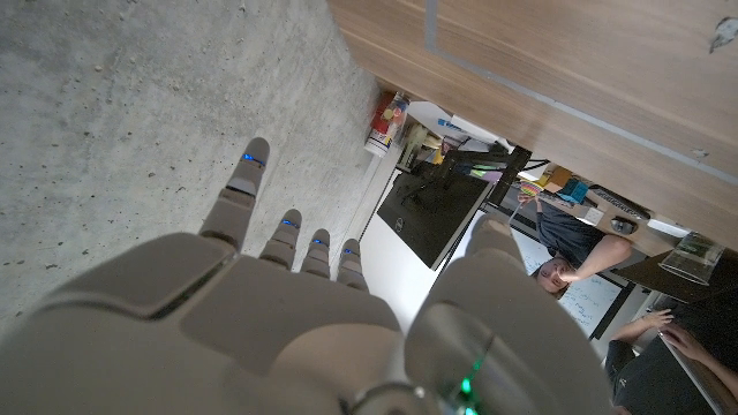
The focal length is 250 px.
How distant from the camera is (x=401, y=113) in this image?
944 mm

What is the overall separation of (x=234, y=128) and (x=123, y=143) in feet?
0.553

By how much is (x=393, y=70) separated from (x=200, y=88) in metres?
0.435

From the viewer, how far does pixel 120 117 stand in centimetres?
29.2

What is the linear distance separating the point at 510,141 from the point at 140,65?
728 millimetres

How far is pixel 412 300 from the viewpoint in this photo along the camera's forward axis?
2487 millimetres

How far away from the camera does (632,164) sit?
1.531ft

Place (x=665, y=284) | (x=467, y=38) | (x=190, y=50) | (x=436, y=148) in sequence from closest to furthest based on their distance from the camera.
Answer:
(x=190, y=50) → (x=467, y=38) → (x=665, y=284) → (x=436, y=148)

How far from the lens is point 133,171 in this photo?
33.1 cm

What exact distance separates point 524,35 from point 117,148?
0.515 meters

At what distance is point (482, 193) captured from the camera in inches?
36.45

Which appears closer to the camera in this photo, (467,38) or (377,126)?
(467,38)

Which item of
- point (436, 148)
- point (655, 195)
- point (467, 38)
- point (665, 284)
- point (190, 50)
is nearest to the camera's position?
point (190, 50)

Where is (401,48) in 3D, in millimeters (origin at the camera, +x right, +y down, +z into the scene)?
(76, -306, 514)

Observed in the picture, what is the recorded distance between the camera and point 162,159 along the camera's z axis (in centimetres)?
36.0

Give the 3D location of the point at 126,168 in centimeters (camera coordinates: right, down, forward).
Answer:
(-30.0, -5.2, 32.2)

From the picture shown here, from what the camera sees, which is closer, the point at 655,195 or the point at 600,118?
the point at 600,118

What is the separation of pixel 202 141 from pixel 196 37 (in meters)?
0.136

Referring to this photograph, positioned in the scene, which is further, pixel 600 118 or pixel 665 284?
pixel 665 284

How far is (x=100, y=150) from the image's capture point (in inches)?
11.41

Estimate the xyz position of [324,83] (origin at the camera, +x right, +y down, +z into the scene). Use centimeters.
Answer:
(-9.9, -30.2, 64.1)

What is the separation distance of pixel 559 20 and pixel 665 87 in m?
0.141

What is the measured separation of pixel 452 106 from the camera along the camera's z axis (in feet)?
2.130
